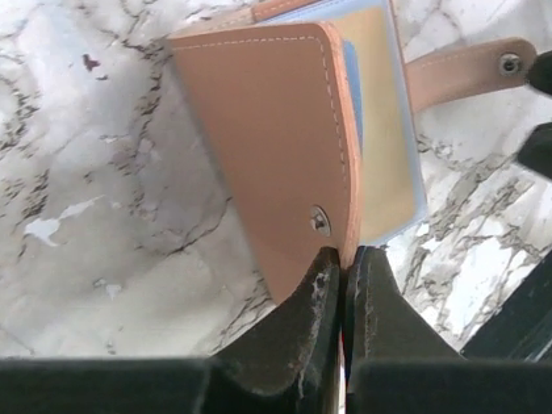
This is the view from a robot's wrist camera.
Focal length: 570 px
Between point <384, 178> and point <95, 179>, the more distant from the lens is point <384, 178>.
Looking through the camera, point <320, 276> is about 118mm away.
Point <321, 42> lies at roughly 118mm from the camera.
